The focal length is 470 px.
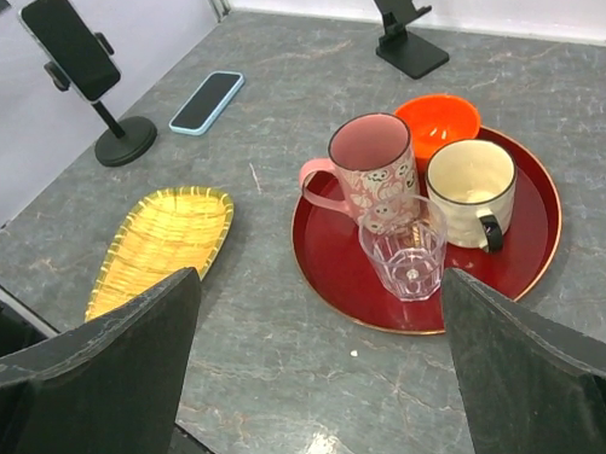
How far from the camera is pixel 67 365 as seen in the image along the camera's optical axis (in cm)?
7.9

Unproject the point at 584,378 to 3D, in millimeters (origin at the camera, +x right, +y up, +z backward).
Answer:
(41, -22, -66)

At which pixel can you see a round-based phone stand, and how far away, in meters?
[126,141], 0.814 meters

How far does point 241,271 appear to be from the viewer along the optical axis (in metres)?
0.595

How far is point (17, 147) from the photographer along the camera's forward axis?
0.852m

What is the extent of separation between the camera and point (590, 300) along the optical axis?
444 mm

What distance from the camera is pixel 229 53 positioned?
922mm

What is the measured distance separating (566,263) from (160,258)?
48.9 centimetres

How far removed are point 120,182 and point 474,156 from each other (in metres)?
0.557

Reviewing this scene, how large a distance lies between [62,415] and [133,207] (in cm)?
69.4

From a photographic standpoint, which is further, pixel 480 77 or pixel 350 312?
pixel 480 77

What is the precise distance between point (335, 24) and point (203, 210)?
465 mm

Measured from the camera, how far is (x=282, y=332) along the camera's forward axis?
52.7 cm

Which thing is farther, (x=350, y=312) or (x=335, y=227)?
(x=335, y=227)

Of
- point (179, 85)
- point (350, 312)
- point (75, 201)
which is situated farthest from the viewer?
point (179, 85)

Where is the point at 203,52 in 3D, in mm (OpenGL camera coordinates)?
(-201, 355, -956)

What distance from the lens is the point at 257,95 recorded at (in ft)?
2.656

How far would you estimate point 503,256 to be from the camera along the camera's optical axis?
0.494m
